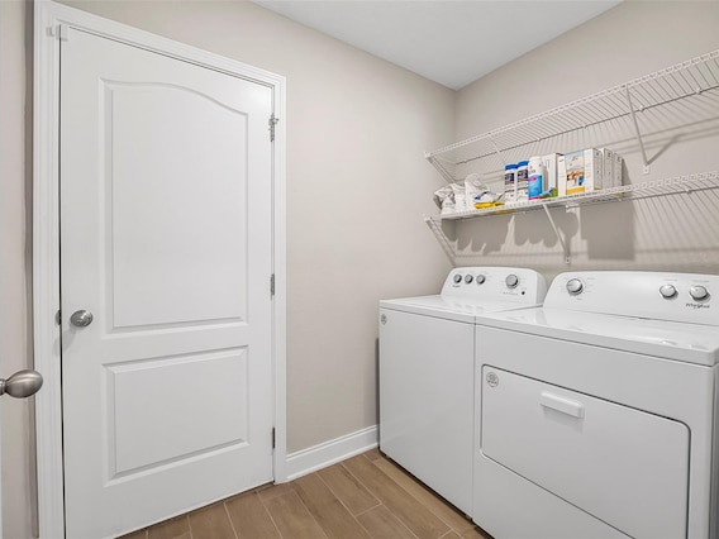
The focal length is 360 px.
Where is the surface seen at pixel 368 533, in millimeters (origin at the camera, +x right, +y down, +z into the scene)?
(43, 1100, 1483)

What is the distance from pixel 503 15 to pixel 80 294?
228cm

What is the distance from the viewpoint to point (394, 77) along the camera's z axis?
7.36 feet

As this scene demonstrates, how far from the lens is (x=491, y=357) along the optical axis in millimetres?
1391

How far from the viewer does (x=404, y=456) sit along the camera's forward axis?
73.9 inches

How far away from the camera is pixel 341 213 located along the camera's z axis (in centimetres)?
202

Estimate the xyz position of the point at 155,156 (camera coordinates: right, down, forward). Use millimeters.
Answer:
(-843, -470, 1516)

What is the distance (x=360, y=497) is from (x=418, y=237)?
151cm

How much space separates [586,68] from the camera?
178 centimetres

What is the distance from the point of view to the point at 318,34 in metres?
1.95

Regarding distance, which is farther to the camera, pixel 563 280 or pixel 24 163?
pixel 563 280

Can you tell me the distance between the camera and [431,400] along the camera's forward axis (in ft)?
5.55

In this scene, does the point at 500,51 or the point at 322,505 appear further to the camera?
the point at 500,51

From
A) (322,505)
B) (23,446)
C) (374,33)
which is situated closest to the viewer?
(23,446)

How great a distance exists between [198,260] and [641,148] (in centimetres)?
207

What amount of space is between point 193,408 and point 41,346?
60 cm

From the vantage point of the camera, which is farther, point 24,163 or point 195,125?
point 195,125

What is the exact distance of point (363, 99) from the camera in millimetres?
2114

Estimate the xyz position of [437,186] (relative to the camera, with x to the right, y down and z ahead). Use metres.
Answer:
(0.55, -0.58, 2.47)

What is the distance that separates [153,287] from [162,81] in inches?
34.0

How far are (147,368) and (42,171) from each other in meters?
0.83

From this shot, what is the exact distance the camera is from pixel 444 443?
1618 mm

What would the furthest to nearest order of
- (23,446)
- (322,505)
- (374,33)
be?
(374,33), (322,505), (23,446)
